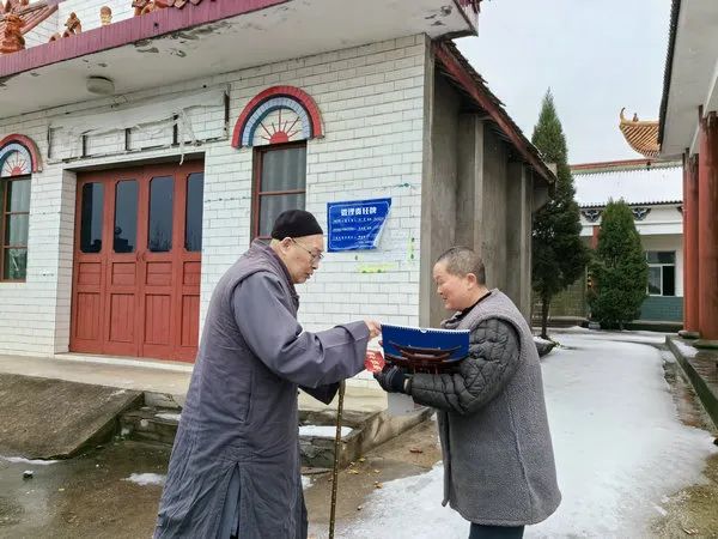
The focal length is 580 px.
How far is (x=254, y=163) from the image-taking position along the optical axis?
6395 mm

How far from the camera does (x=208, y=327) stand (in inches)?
81.4

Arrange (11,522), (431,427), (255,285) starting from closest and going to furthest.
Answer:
1. (255,285)
2. (11,522)
3. (431,427)

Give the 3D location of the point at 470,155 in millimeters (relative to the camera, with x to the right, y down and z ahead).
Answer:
(1352, -1381, 6969)

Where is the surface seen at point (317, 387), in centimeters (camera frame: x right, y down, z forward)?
(-15, 44, 215)

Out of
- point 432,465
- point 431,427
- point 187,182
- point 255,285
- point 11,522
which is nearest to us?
point 255,285

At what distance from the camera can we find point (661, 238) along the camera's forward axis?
2398 cm

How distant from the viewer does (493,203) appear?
28.6 ft

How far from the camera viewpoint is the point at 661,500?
3719 mm

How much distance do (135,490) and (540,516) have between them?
10.1 feet

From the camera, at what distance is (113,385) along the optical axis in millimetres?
5656

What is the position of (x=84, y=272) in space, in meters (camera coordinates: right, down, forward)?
(-3.72, 0.04, 7.82)

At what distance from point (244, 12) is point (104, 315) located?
450 centimetres

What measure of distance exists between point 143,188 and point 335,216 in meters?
3.03

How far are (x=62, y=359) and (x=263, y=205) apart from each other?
138 inches

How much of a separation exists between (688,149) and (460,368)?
1275 cm

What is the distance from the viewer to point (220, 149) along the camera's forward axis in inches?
258

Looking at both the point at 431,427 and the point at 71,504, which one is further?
the point at 431,427

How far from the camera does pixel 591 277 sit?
20719 millimetres

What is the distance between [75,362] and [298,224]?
20.4 ft

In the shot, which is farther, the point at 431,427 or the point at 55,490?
the point at 431,427

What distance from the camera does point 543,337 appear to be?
43.3 ft

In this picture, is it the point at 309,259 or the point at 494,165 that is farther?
the point at 494,165
